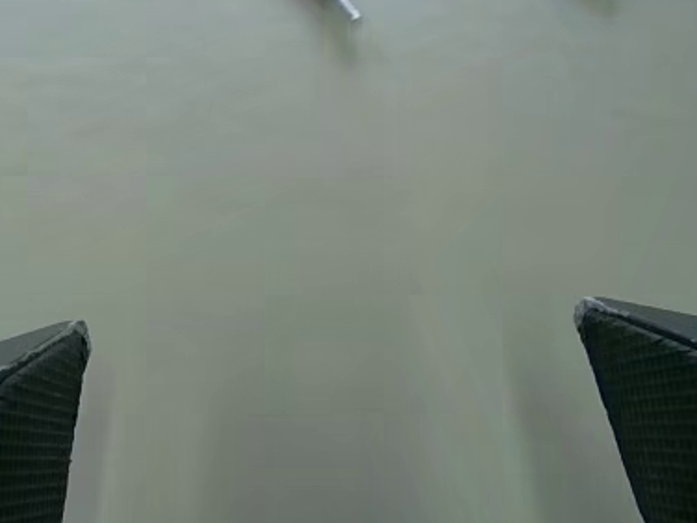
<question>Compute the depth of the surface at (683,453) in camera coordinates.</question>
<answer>8.2 centimeters</answer>
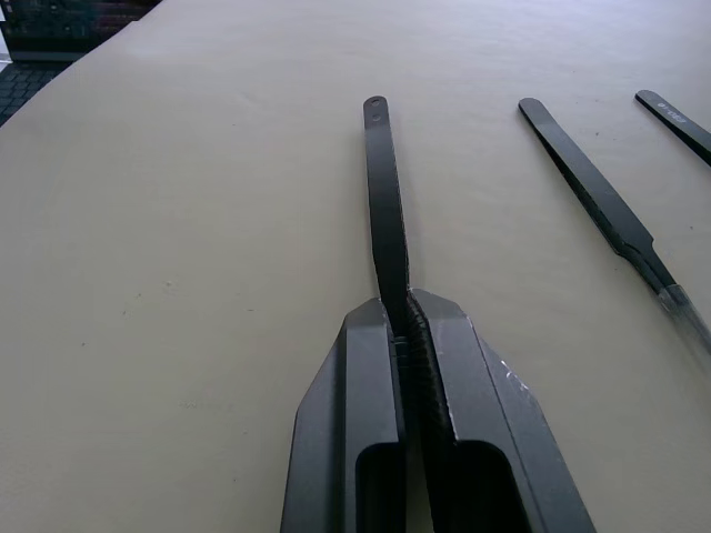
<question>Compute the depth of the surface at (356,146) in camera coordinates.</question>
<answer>15.4 centimeters</answer>
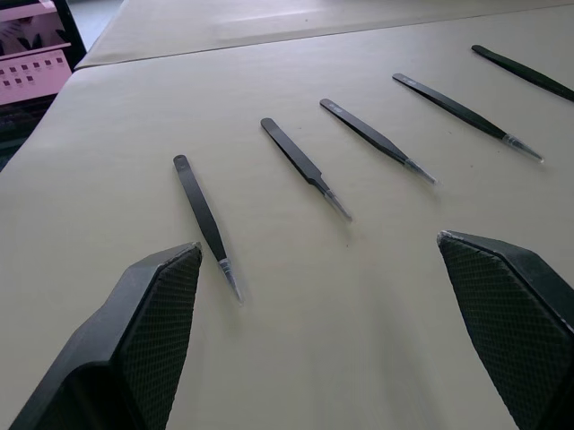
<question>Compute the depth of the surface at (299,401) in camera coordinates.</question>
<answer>12.2 centimeters</answer>
